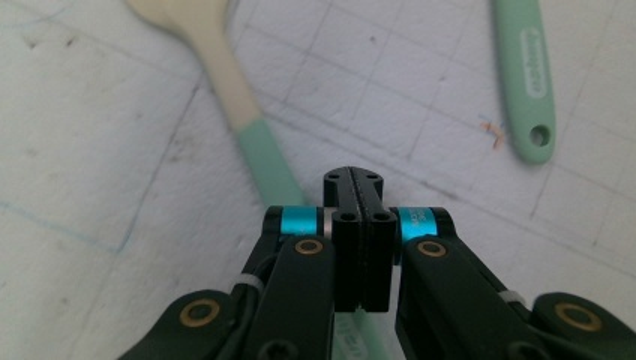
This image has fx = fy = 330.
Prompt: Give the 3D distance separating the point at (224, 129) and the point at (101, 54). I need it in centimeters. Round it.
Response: 5

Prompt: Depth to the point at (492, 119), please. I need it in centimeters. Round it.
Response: 11

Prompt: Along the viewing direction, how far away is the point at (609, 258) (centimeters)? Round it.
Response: 11

